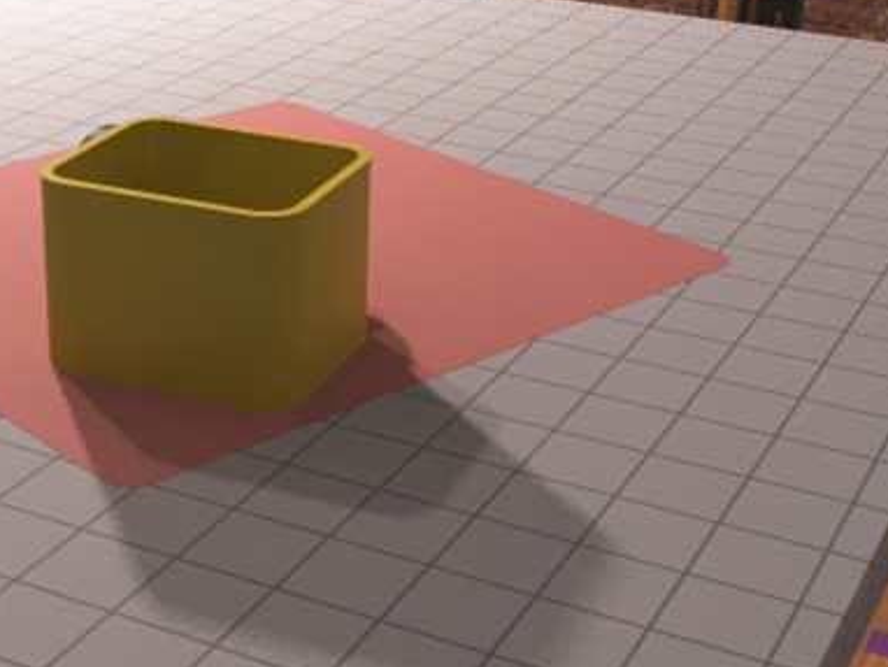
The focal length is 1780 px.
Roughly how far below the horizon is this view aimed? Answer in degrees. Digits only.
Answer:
24
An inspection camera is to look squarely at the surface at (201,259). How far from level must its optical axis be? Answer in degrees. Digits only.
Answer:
0
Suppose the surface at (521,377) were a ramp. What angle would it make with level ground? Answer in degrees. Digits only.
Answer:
0
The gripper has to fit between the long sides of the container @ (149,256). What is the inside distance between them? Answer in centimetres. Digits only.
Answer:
8.0
